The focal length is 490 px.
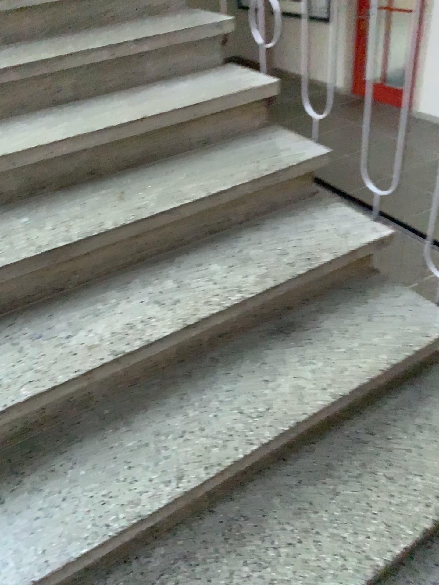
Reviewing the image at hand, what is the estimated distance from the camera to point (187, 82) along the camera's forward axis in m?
1.79

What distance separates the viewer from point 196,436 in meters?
1.15

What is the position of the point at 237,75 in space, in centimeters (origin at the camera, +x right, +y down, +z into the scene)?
(7, -79, 183)

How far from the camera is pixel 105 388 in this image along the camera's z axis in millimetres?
1261

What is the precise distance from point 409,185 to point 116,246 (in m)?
3.84

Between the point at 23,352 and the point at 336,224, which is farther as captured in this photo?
the point at 336,224

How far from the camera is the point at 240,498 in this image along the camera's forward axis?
1187 millimetres

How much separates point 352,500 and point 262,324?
1.70 ft

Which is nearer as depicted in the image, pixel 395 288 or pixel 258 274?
pixel 258 274

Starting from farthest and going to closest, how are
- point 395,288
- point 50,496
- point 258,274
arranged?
point 395,288 → point 258,274 → point 50,496

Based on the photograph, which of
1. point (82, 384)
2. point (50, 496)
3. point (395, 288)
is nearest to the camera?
point (50, 496)

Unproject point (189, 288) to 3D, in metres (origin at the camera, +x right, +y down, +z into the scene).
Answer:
(-0.08, 0.00, 1.35)

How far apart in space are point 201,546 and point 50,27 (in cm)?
183

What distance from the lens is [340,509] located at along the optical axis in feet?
3.73

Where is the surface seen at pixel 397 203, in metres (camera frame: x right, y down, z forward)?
(1.59, -0.74, 4.33)

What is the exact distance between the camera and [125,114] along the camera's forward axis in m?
1.54

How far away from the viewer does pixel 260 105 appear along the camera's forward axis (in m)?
1.77

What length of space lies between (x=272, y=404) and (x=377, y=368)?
0.30 metres

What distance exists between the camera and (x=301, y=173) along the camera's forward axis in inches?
63.4

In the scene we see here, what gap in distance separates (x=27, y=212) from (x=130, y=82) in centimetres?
65

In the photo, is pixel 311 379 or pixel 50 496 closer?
pixel 50 496

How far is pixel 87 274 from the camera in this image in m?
1.39

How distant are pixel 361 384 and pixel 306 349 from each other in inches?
6.9
